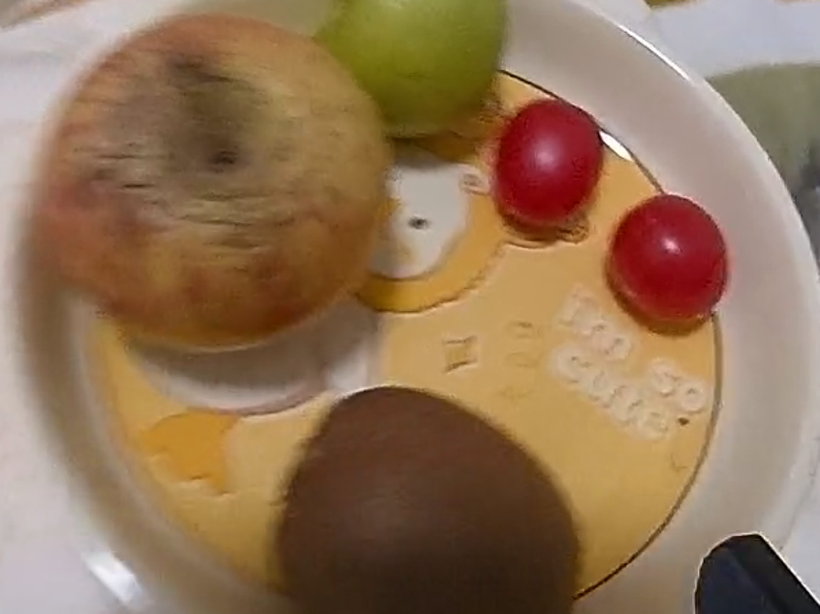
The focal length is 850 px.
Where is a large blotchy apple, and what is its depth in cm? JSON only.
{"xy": [214, 181], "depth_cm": 15.2}
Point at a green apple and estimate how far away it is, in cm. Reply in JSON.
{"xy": [423, 33], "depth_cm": 19.4}
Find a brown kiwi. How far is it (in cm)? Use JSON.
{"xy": [429, 533], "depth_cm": 14.6}
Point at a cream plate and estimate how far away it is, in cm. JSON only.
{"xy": [771, 222], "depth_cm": 20.6}
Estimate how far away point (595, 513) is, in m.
0.190
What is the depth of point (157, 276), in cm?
15.0
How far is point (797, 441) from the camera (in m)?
0.176
